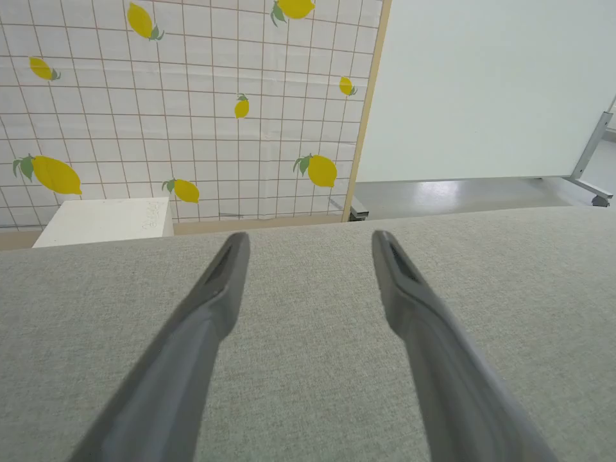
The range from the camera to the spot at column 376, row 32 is 66.1 cm.
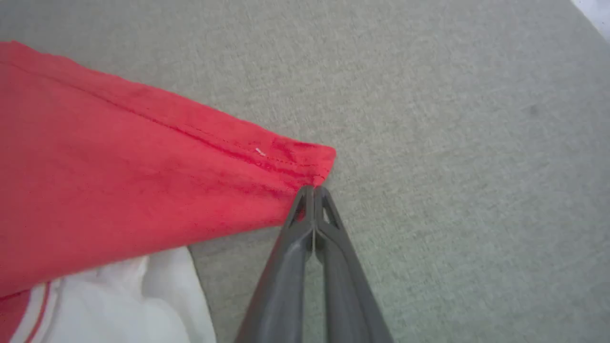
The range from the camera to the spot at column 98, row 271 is 11.0 cm.
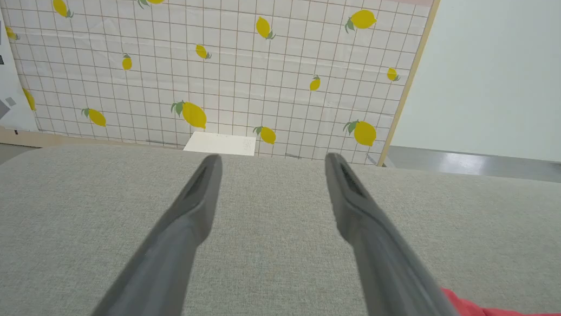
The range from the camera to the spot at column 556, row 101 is 109.9 cm.
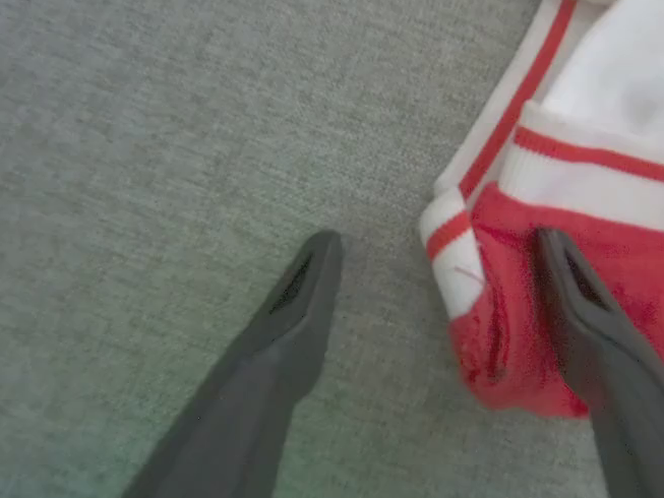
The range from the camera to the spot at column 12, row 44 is 11.3 cm.
